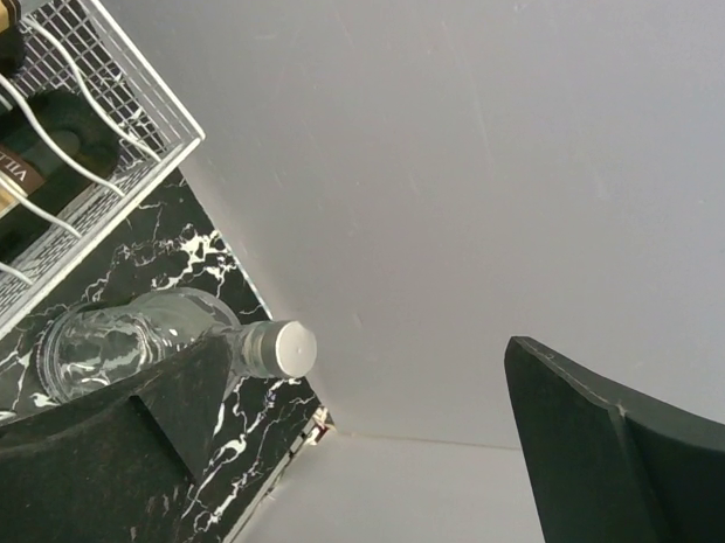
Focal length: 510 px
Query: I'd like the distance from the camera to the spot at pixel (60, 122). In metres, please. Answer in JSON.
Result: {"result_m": 0.364}
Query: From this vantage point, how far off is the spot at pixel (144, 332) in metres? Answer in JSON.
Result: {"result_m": 0.331}
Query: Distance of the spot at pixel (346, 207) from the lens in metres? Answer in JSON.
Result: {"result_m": 0.471}
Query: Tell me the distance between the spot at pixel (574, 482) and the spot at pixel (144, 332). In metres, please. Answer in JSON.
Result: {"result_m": 0.296}
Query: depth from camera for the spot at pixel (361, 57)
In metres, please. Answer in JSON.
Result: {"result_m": 0.385}
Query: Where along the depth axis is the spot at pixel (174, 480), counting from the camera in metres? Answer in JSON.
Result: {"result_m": 0.109}
